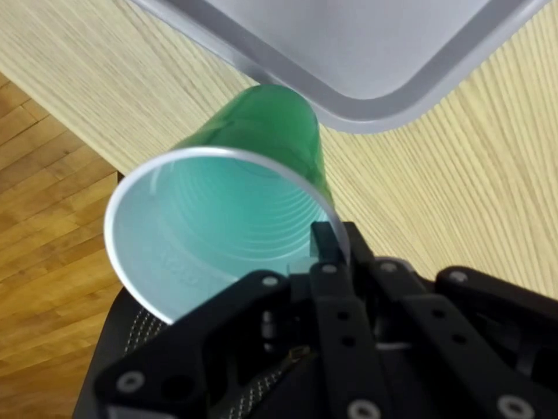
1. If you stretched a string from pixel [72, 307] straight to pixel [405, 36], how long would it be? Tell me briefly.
Going straight from pixel [72, 307] to pixel [405, 36] covers 180.0 cm.
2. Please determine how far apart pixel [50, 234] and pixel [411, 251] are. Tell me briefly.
Pixel [50, 234] and pixel [411, 251] are 135.8 cm apart.
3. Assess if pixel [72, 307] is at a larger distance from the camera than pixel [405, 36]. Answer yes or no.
yes
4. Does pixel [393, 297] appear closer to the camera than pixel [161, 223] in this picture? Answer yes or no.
yes
